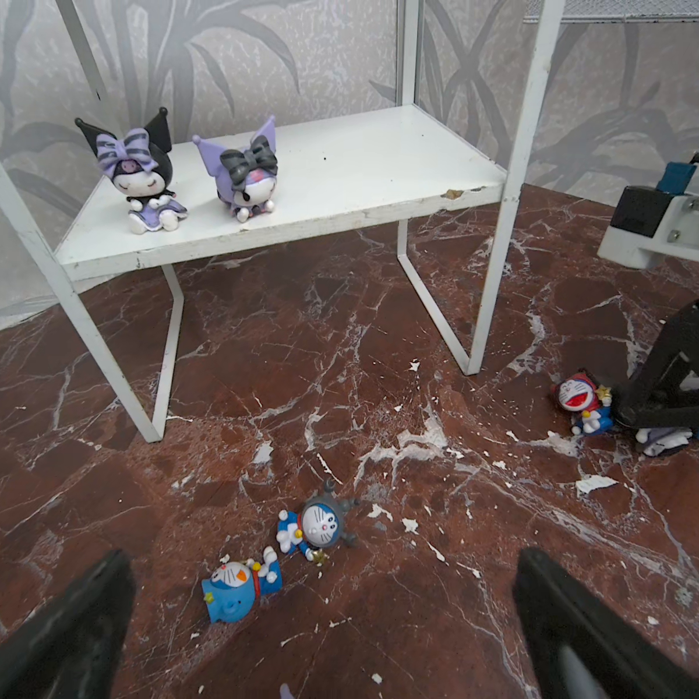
gripper advance to level with the black bow	17.8 centimeters
the blue-headed toy seen at (237, 583) forward separation from the jaw tips along the gripper's pointing direction	8.5 centimeters
the black bow lateral offset from the fingertips	3.4 centimeters left
TCP lateral offset to the blue-headed toy seen at (237, 583)	4.8 centimeters left
